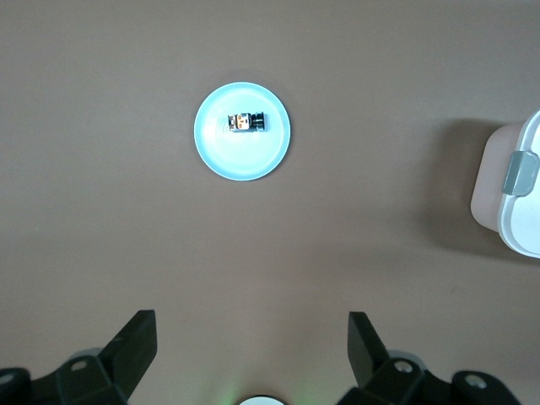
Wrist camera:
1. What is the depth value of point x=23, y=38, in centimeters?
That's 64.0 centimeters.
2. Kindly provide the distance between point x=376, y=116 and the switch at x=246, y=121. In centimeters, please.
Around 24.8 centimeters, point to point.
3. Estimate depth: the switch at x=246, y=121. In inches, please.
The camera is 24.1 inches from the switch at x=246, y=121.
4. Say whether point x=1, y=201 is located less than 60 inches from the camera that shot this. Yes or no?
Yes.
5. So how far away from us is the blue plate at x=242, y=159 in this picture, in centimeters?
Its depth is about 64.5 centimeters.
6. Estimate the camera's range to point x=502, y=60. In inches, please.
Roughly 23.5 inches from the viewpoint.
